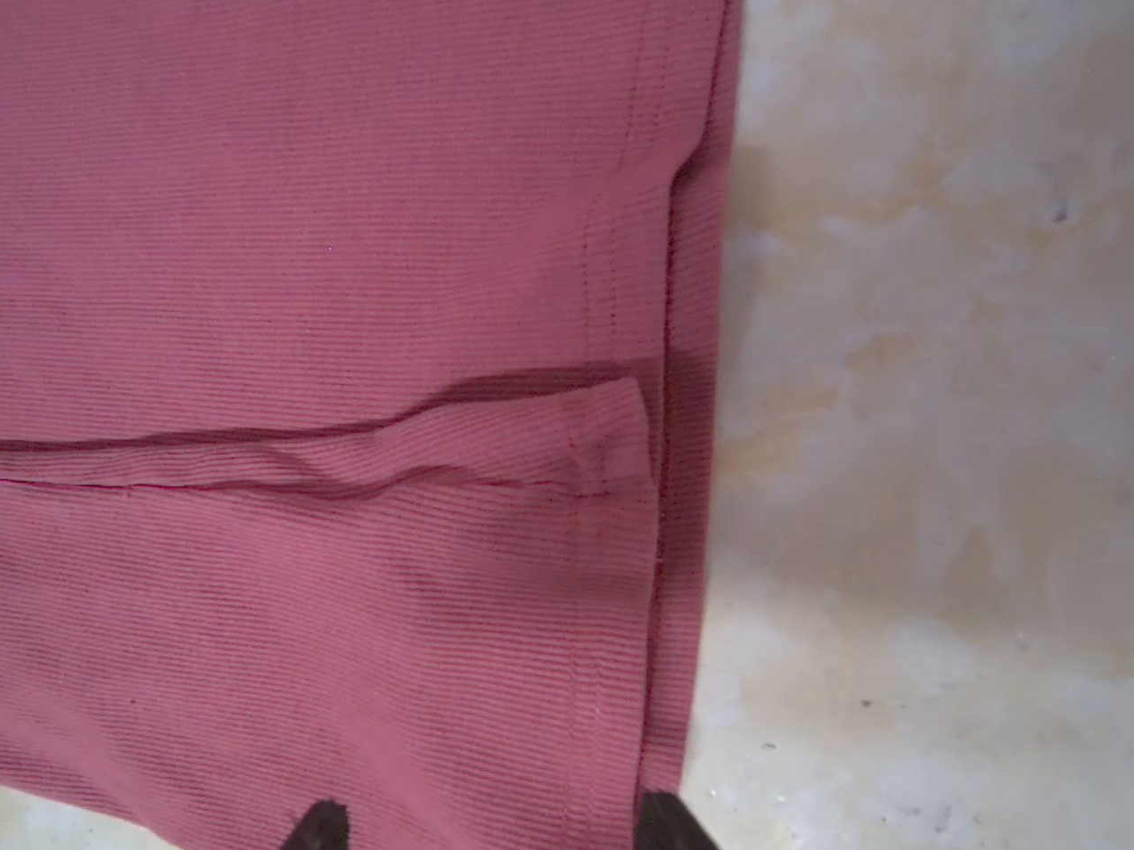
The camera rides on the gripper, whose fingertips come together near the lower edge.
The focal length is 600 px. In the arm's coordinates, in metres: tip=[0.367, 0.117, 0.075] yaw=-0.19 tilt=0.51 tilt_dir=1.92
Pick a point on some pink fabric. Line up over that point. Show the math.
Pink fabric: at (169, 328)
Going straight down, the gripper lands at: (541, 731)
Gap right in the image ≈ -0.107 m
Gap up in the image ≈ 0.096 m
Image right, in the arm's axes = (cos(yaw), sin(yaw)) = (cos(-0.19), sin(-0.19)) = (0.982, -0.189)
Image up, in the arm's axes = (-sin(yaw), cos(yaw)) = (0.189, 0.982)
Move = gap right × image right + gap up × image up = -0.107 × (0.982, -0.189) + 0.096 × (0.189, 0.982) = (-0.087, 0.114) m
New position = tip + move = (0.367, 0.117) + (-0.087, 0.114) = (0.280, 0.231) m
Distance to move = √((-0.087)² + 0.114²) = 0.143 m
Already lined up (within 0.02 m)? 0.143 ≥ 0.02, so no
